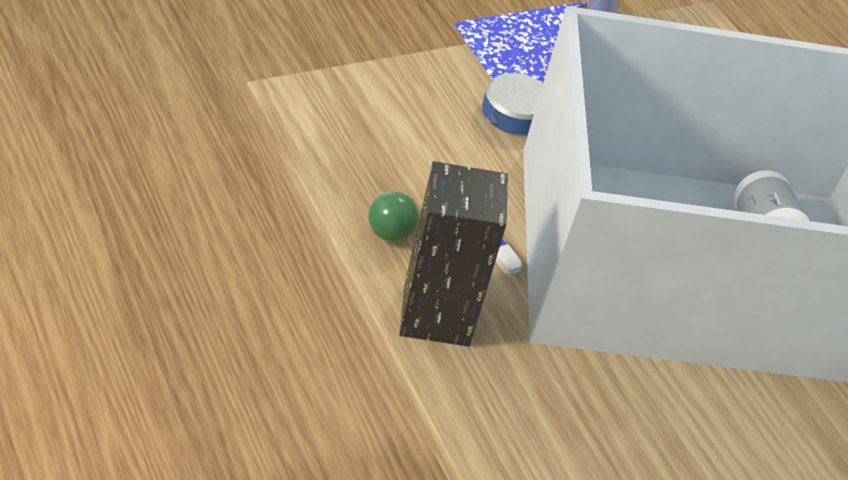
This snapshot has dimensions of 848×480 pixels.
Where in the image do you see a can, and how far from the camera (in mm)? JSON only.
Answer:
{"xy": [511, 102], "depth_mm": 1568}

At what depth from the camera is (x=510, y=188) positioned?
1.516 meters

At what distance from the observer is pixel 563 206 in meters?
1.278

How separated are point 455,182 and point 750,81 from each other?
1.413 feet

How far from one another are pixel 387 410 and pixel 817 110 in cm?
87.1

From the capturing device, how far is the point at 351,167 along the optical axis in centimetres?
149.7

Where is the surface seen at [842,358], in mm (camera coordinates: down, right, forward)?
(126, 446, 1363)

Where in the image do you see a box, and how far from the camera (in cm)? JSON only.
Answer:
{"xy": [453, 253], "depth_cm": 123.9}

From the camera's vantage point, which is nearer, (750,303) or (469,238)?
(469,238)

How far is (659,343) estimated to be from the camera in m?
1.354

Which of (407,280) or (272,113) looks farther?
(272,113)

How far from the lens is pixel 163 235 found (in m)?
2.223

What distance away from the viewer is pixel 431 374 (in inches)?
51.53

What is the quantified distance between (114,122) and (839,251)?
153.1cm

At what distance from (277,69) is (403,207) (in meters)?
1.252

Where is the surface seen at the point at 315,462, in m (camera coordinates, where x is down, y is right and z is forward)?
(0.341, -0.166, 1.960)

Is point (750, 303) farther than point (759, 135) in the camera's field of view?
No

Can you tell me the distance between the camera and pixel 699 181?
157.4 centimetres

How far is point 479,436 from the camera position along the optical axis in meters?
1.266
